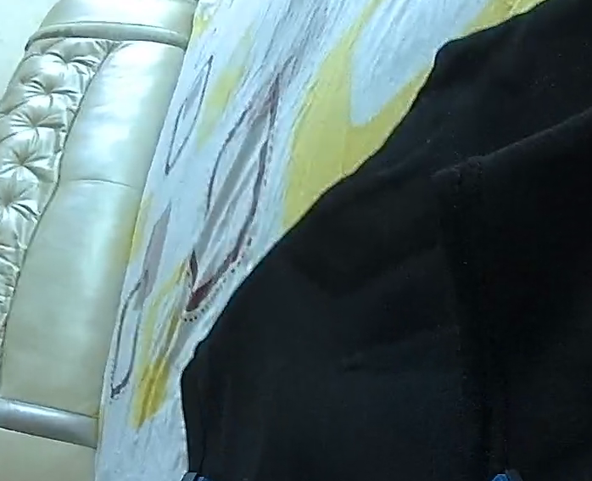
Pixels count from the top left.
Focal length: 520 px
Guess how far the surface at (86, 310) is from the lens. Answer in centimetres. Format: JSON
Answer: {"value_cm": 109.6}
How long would a straight line from the quilted cream headboard located at (25, 257) to the surface at (86, 284) be? Answer in centimetres. Format: JSON
Answer: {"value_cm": 18.5}
What distance is the surface at (86, 284) from the camera at? Answer in centimetres. Format: JSON
Answer: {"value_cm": 112.6}
